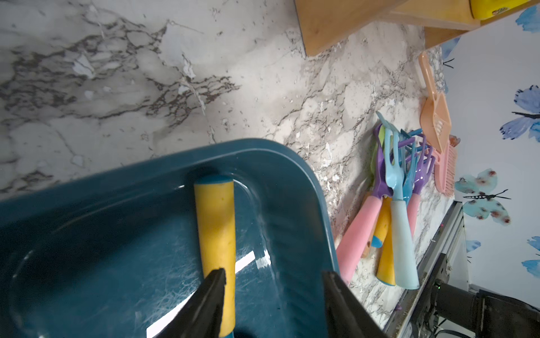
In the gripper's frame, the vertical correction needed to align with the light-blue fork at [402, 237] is 96 mm down.
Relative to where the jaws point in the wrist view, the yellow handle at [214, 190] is 26 mm up.
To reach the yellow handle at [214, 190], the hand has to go left.
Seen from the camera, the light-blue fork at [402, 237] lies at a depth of 249 mm.
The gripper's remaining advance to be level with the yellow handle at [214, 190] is 36 mm.
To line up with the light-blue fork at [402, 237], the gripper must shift right.
